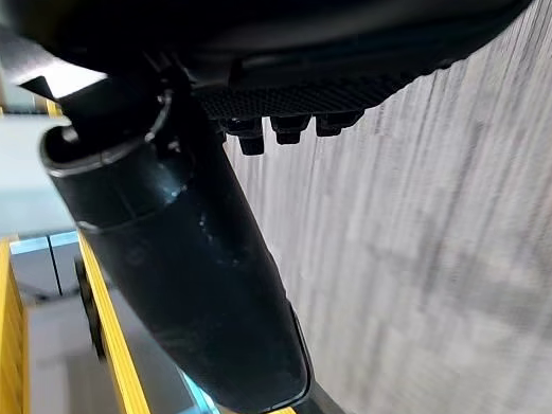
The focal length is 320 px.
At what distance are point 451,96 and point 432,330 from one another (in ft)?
1.56

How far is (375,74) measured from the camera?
0.06m

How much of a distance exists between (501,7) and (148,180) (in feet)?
0.19

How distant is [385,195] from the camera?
768mm

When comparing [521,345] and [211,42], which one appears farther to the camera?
[521,345]

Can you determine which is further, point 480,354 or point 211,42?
point 480,354

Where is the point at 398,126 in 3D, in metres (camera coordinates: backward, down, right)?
(-0.724, -0.171, 0.262)

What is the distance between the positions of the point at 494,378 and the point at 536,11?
620mm

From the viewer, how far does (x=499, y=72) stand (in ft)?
1.86

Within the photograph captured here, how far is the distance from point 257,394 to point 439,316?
2.384 feet

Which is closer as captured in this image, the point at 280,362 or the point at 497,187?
the point at 280,362

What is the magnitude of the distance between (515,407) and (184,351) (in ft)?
2.50

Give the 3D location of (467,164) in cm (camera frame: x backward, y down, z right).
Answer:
(-61.8, -7.6, 34.8)

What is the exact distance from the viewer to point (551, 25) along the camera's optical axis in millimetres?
508

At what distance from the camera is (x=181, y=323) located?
2.50 inches

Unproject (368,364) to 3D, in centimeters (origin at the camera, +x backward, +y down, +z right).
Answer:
(-86.0, 42.8, 24.9)

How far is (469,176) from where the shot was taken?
2.028 ft

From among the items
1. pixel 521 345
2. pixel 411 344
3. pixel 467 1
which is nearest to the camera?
pixel 467 1

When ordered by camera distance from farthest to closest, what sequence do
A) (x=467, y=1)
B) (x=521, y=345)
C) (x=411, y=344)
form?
(x=411, y=344), (x=521, y=345), (x=467, y=1)

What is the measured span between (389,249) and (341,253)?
0.515 ft

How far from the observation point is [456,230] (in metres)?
0.65

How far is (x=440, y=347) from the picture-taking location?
68.9 centimetres

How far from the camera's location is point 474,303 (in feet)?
2.06
